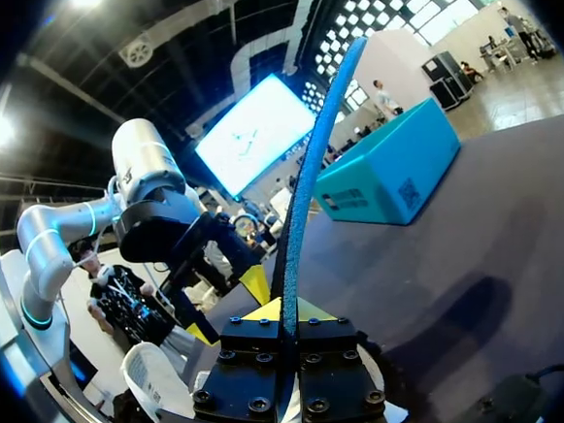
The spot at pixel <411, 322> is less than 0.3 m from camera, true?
Yep
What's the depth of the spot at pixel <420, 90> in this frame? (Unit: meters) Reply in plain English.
Measured from the camera, the spot at pixel <420, 90> is 3.580 m away.
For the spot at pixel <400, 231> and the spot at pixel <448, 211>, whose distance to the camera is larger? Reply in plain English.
Looking at the spot at pixel <400, 231> and the spot at pixel <448, 211>, the one further back is the spot at pixel <400, 231>.
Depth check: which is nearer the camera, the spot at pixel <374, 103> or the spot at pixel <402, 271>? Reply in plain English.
Looking at the spot at pixel <374, 103> and the spot at pixel <402, 271>, what sits nearer the lens is the spot at pixel <402, 271>.
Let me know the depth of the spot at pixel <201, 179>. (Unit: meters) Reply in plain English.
The estimated depth of the spot at pixel <201, 179> from the camera is 6.570 m.
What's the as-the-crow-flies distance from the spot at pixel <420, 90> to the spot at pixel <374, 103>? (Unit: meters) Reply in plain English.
The 3D distance between the spot at pixel <420, 90> and the spot at pixel <374, 103> comes to 1.766 m.
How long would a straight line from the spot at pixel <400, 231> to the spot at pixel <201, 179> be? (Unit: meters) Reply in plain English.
In the real scene, the spot at pixel <400, 231> and the spot at pixel <201, 179> are separated by 7.015 m, point to point.
